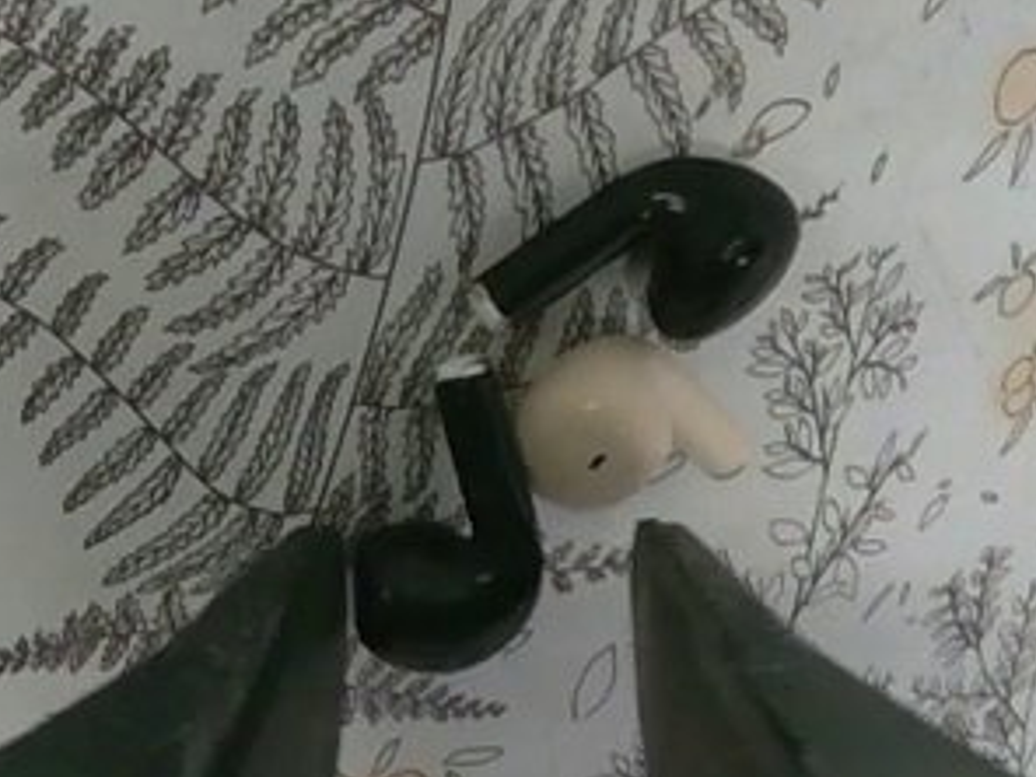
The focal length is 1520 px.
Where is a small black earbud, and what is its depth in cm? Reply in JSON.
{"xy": [698, 211], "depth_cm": 14.2}
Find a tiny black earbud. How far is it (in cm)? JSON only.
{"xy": [439, 582], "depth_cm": 14.5}
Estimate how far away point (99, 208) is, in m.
0.12
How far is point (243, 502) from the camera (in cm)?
14.4
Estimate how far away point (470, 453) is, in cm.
14.4
